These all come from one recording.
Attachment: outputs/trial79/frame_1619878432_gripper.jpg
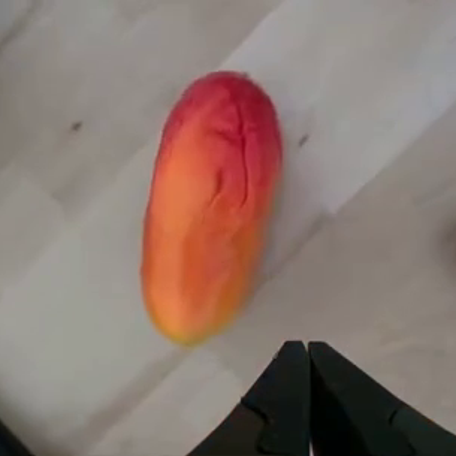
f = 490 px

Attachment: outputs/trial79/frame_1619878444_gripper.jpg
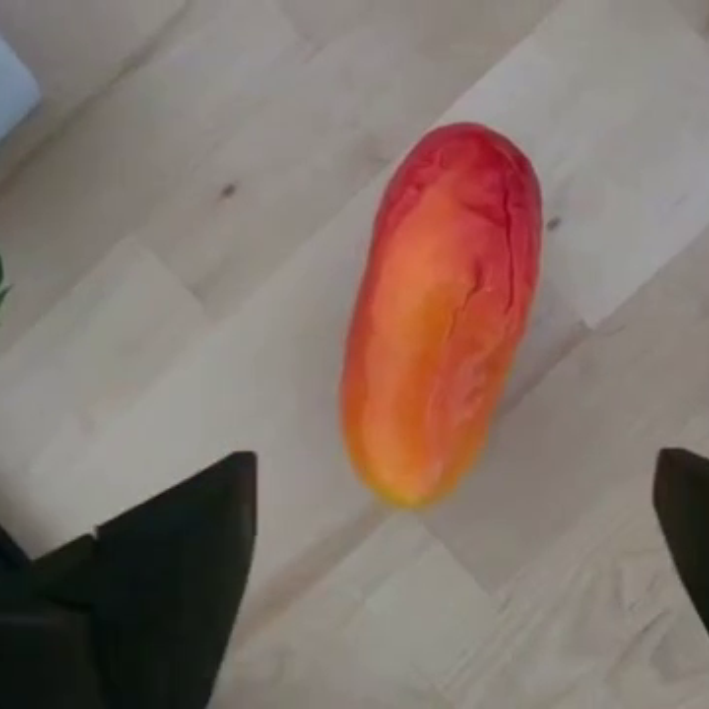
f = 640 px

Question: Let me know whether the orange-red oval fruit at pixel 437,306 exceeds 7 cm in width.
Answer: no

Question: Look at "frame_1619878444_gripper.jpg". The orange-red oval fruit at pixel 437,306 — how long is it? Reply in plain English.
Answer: Somewhere around 11.3 cm.

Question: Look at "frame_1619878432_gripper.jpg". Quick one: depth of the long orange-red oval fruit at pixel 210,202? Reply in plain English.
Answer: That's 19.3 cm.

